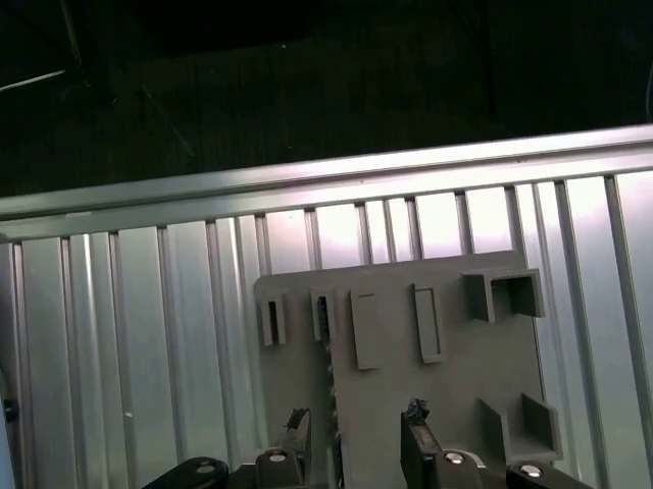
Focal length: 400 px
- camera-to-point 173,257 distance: 31.9 centimeters.
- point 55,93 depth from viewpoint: 115.7 centimeters.
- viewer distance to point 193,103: 115.1 centimeters.
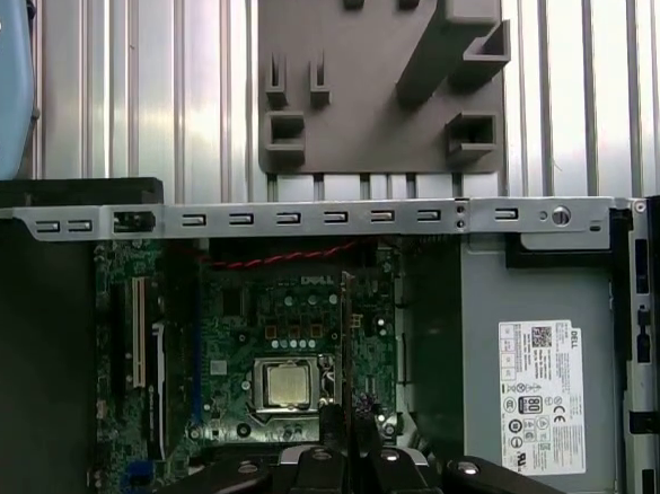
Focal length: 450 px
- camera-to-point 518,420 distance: 22.6 centimeters.
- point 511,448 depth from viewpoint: 22.5 centimeters.
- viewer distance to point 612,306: 22.8 centimeters.
